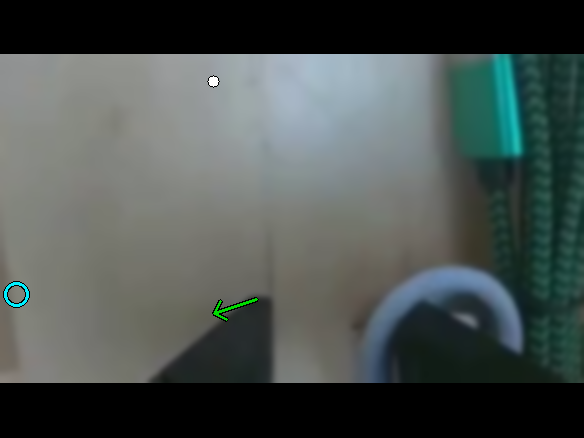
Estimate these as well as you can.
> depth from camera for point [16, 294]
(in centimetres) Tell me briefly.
Somewhere near 10.1 centimetres.
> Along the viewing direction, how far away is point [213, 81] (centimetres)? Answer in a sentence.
It's roughly 10.2 centimetres from the lens.
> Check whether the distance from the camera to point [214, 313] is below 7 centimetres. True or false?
False.
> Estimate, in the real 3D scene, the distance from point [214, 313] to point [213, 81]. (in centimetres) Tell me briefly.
roughly 3.9 centimetres
